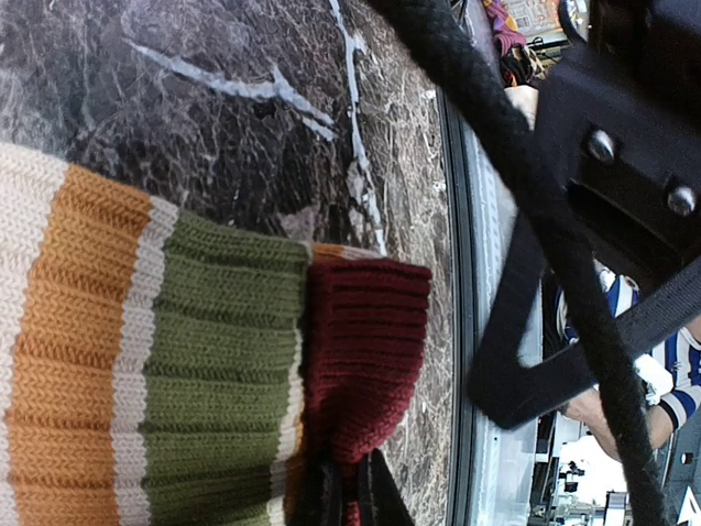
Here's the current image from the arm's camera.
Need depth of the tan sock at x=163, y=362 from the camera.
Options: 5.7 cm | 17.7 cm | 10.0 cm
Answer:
5.7 cm
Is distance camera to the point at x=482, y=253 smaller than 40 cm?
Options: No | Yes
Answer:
Yes
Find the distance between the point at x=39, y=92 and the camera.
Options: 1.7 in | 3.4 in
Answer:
1.7 in
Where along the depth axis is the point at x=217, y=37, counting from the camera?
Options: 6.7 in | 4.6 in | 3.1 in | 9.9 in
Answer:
3.1 in
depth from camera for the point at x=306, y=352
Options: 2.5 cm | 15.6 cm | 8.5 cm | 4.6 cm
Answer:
8.5 cm
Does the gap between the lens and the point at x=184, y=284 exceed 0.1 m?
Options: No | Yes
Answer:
No
